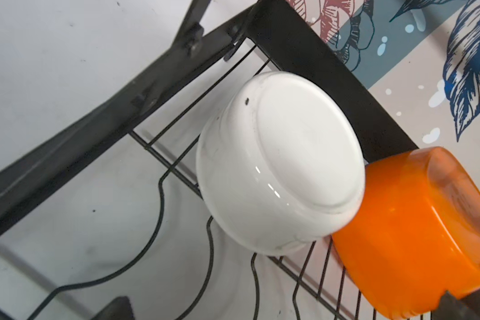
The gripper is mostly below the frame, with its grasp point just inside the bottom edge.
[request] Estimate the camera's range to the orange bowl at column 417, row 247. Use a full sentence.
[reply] The camera depth at the orange bowl at column 417, row 247 is 19.7 cm.
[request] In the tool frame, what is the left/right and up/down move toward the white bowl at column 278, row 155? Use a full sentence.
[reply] You point straight at the white bowl at column 278, row 155 after moving 0.1 cm left and 0.4 cm up.
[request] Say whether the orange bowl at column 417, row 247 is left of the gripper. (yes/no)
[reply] no
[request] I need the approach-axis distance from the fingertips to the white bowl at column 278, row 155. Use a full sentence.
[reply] The approach depth from the fingertips to the white bowl at column 278, row 155 is about 8.2 cm.
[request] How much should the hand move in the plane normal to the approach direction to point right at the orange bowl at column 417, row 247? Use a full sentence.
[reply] To line the gripper up with the orange bowl at column 417, row 247 in its own frame, it should move 8.8 cm right and 6.1 cm down.
